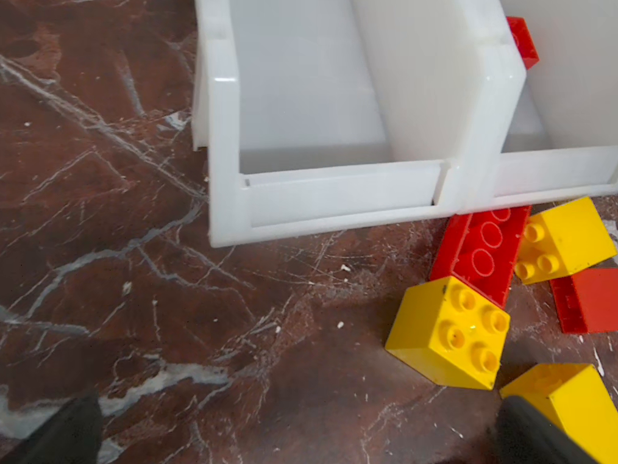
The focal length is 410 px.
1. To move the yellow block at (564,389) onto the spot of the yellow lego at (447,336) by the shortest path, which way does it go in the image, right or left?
Left.
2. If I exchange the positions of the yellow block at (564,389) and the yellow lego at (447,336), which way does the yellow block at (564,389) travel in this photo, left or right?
Left.
